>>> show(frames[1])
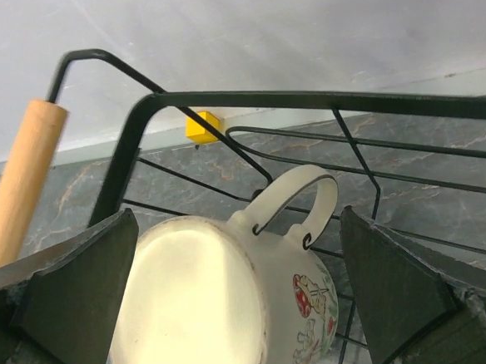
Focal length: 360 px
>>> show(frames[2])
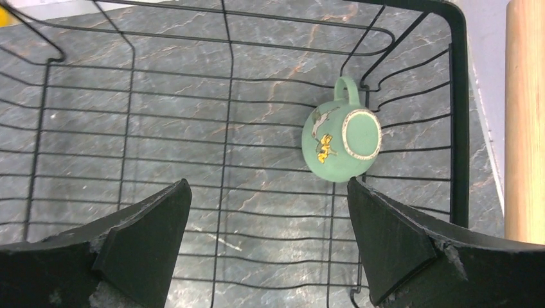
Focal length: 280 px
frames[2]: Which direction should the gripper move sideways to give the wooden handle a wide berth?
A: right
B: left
B

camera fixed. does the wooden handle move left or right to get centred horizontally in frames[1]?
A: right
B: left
A

